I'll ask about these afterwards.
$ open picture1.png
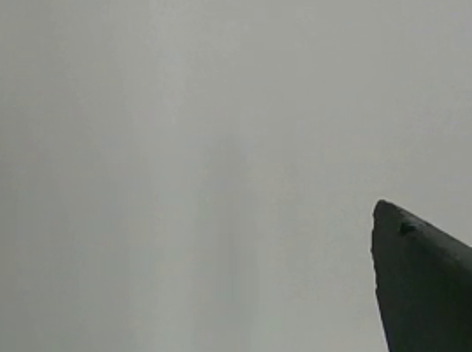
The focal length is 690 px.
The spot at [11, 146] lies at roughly 38.4 cm from the camera.
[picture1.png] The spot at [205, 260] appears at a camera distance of 38.8 cm.
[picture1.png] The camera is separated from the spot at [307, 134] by 42.3 cm.
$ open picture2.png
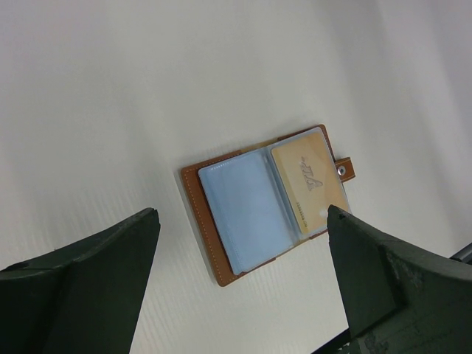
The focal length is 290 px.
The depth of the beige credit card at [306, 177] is 27.2 cm.
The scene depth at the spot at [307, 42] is 30.2 cm.
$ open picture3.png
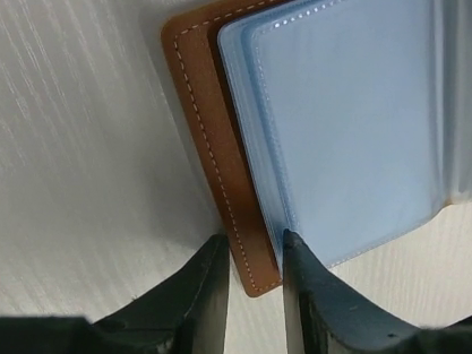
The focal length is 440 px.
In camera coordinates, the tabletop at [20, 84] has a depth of 10.5 cm.
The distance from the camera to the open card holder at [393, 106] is 13.7 cm.
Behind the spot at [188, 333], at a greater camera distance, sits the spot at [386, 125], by 7.1 cm.
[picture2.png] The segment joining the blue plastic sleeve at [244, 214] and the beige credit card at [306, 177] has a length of 7.1 cm.
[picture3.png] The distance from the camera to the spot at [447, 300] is 21.8 cm.
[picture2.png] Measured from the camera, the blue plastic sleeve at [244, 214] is 24.7 cm away.
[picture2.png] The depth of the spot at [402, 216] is 33.5 cm.
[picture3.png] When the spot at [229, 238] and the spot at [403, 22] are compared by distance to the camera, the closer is the spot at [403, 22].
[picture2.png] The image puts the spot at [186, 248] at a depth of 23.6 cm.
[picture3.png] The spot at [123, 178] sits 12.6 cm from the camera.
